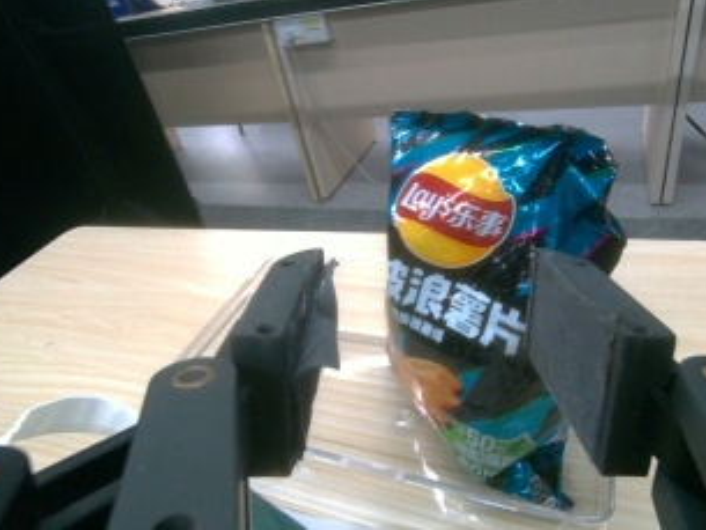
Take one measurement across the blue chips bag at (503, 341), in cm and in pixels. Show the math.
Actual size ≈ 19.7 cm
Edge pixels: (499, 488), (509, 122)
Size in pixels = √((509 − 499)² + (488 − 122)²) = 366 px
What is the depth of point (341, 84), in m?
1.62
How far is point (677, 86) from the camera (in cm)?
133.5
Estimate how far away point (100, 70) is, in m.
1.32
